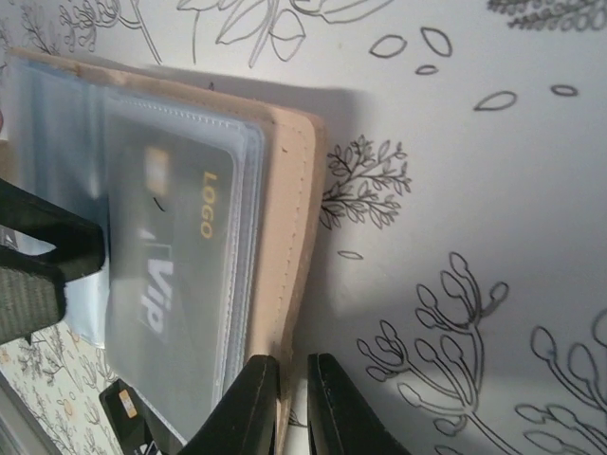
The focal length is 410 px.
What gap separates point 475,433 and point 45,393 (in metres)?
0.246

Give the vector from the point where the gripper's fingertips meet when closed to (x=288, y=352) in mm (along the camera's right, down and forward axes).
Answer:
(-2, -5, 3)

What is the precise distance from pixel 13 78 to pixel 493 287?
189mm

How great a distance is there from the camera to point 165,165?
10.3cm

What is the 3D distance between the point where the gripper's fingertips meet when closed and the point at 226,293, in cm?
2.6

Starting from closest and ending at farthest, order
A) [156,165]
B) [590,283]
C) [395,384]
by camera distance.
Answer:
[590,283] → [395,384] → [156,165]

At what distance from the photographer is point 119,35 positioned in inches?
4.74

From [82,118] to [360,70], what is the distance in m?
0.096

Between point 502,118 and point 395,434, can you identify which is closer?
point 502,118

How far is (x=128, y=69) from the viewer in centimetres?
12.0

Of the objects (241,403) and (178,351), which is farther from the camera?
(178,351)

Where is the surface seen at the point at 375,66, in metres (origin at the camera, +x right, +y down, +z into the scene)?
(0.013, -0.029, 0.075)

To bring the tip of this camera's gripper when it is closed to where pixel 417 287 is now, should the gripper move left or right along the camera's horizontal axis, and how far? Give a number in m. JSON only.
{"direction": "right", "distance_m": 0.023}

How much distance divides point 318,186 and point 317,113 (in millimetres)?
15

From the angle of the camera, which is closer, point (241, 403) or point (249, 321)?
point (241, 403)

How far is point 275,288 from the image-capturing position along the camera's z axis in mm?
93

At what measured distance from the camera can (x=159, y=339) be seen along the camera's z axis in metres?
0.117

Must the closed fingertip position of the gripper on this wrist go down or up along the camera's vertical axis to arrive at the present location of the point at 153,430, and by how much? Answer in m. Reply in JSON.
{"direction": "down", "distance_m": 0.043}

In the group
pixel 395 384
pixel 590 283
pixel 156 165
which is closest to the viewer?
pixel 590 283

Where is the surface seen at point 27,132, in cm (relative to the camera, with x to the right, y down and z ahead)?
(-11.2, -3.9, 16.0)

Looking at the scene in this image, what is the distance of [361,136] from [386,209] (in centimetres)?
1.5

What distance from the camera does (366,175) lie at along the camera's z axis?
0.080 meters

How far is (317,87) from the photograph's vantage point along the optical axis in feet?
0.273

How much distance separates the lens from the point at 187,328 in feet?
0.355

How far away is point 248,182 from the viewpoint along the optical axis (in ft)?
0.292

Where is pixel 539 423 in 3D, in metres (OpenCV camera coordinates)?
(0.040, 0.033, 0.069)

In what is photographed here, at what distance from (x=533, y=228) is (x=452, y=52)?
31 mm
